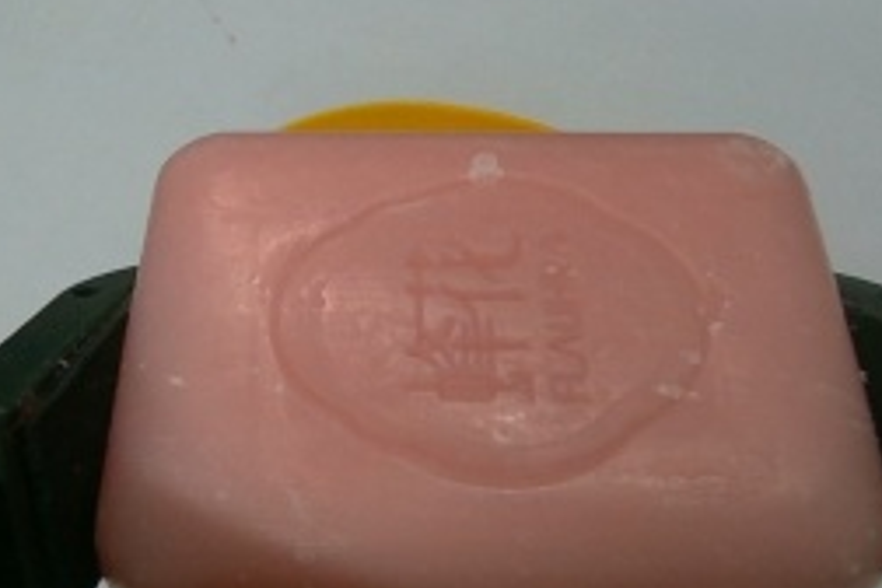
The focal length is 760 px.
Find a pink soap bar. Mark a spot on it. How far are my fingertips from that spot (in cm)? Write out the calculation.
Where the fingertips would meet: pixel (471, 338), depth ≈ 11.2 cm
Pink soap bar: pixel (491, 400), depth ≈ 7.3 cm
Forward = object depth - fingertip depth = 7.3 - 11.2 = -3.9 cm
Right of the fingertips ≈ -0.1 cm
Down from the fingertips ≈ 0.3 cm
Straight-line distance = sqrt(forward^2 + right^2 + down^2) = sqrt((-3.9)^2 + (-0.1)^2 + 0.3^2) = 3.9 cm
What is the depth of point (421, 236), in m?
0.08
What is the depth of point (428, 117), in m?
0.18
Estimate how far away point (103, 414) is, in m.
0.08
